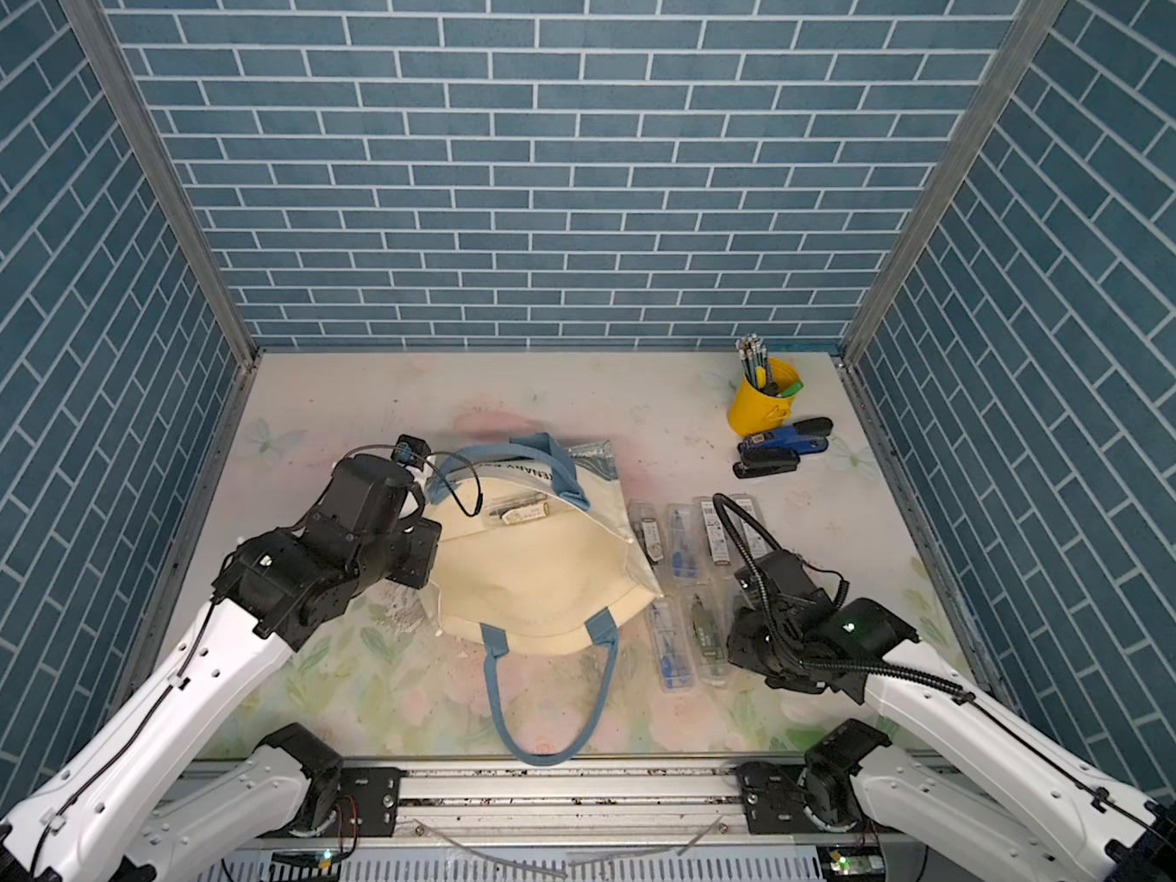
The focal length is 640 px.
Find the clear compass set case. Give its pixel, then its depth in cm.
(643, 516), 99.7 cm
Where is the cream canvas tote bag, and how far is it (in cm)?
(541, 553), 96.6 cm
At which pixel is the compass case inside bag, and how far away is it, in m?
(517, 515), 0.970 m
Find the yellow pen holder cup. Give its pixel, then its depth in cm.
(753, 412), 104.6 cm
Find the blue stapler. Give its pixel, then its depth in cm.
(810, 434), 107.2 cm
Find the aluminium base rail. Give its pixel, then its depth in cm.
(468, 840), 73.1 cm
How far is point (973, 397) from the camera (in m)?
0.948
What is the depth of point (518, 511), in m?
0.970
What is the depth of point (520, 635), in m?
0.832
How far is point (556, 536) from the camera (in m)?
0.977
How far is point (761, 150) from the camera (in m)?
0.971
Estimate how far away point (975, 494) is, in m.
0.943
